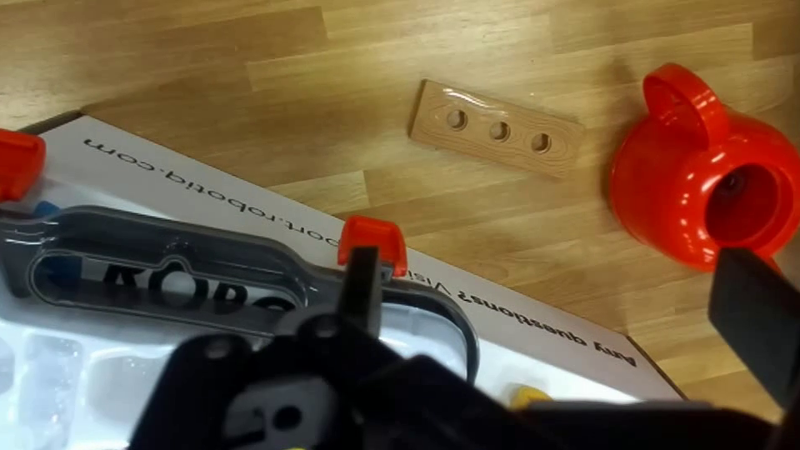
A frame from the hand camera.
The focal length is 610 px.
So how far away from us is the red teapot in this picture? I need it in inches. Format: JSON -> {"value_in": 14.4}
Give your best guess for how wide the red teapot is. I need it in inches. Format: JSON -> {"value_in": 4.7}
